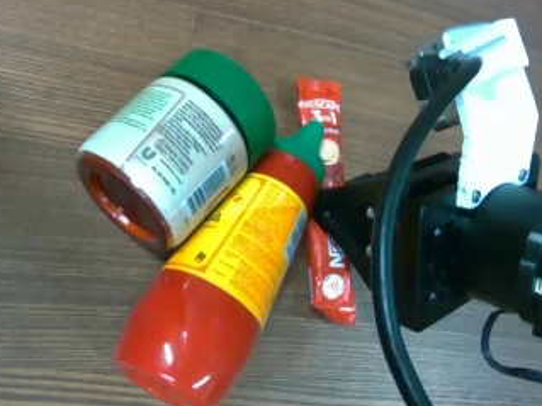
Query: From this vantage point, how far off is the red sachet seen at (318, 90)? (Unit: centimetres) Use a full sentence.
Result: The camera sees the red sachet seen at (318, 90) at a depth of 34.7 centimetres.
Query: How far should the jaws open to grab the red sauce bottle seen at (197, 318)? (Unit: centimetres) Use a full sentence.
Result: The true width of the red sauce bottle seen at (197, 318) is 4.8 centimetres.
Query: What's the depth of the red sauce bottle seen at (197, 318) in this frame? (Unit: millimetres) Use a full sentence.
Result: The z-distance from the camera to the red sauce bottle seen at (197, 318) is 245 millimetres.
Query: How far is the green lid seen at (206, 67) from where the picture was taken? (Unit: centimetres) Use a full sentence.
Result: The camera sees the green lid seen at (206, 67) at a depth of 26.5 centimetres.
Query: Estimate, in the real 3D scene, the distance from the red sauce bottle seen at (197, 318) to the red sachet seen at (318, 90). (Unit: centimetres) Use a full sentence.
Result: The red sauce bottle seen at (197, 318) and the red sachet seen at (318, 90) are 18.0 centimetres apart.
